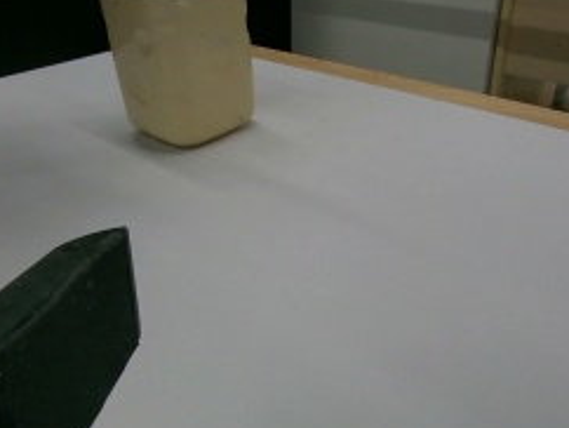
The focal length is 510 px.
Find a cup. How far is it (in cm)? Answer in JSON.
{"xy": [175, 12], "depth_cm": 32.7}
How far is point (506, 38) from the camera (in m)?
1.418
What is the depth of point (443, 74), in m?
1.559
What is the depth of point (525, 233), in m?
0.279
